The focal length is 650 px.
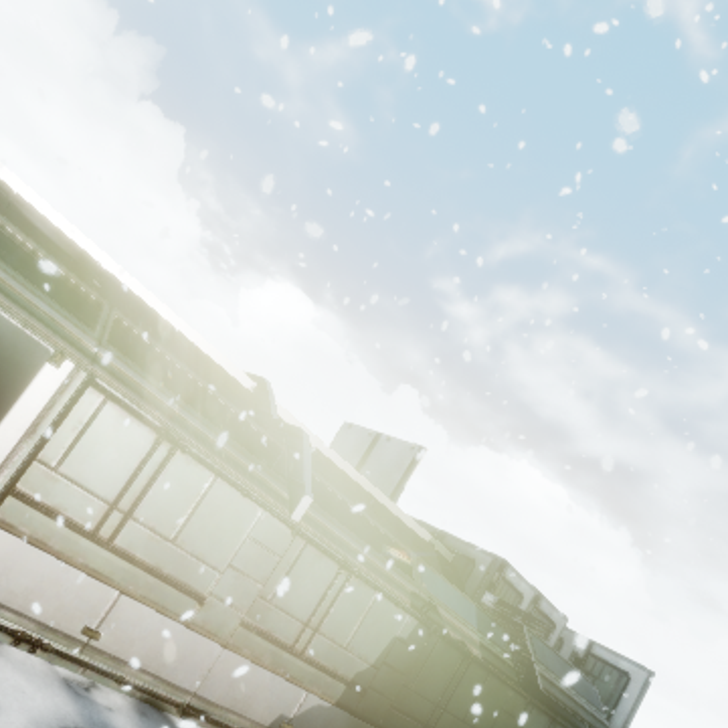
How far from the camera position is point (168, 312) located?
10.4 metres

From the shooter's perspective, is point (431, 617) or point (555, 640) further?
point (555, 640)

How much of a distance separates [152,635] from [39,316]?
13.4 ft

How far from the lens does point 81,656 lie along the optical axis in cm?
692

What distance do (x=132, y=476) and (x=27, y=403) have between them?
1447 mm

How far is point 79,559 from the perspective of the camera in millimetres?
6771

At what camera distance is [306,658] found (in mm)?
9144

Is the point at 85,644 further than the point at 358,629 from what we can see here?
No

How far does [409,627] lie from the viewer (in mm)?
10469

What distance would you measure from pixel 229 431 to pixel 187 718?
6856mm

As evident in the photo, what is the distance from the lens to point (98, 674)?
708cm

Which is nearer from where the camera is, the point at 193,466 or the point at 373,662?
the point at 193,466

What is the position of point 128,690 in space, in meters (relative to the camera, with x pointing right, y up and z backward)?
(-2.87, -4.01, -7.36)

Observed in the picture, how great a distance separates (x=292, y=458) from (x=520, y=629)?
729 cm

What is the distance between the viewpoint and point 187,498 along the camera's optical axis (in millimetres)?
7569

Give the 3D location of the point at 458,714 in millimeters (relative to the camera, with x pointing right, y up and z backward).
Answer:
(1588, -6231, -11593)

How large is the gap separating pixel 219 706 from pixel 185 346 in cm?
531

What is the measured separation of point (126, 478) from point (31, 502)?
3.50 feet

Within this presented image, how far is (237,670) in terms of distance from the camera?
8.38 metres

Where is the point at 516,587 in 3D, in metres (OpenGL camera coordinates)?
(3.41, -5.24, -15.60)

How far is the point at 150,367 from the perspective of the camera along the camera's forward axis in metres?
12.6

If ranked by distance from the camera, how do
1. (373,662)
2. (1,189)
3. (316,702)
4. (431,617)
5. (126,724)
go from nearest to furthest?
(126,724), (1,189), (316,702), (373,662), (431,617)

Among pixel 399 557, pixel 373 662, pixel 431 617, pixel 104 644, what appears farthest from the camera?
pixel 399 557
